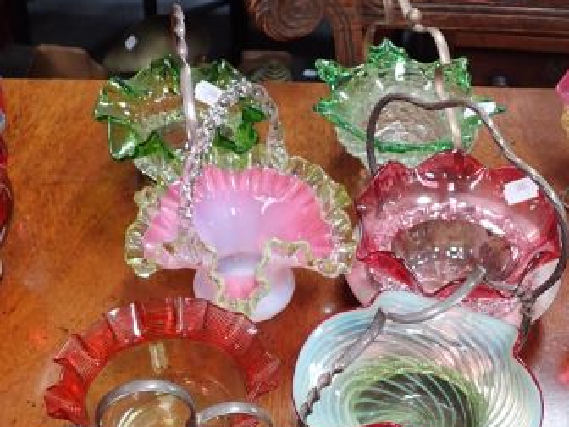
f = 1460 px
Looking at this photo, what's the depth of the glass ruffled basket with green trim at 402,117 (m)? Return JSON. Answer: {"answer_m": 1.29}
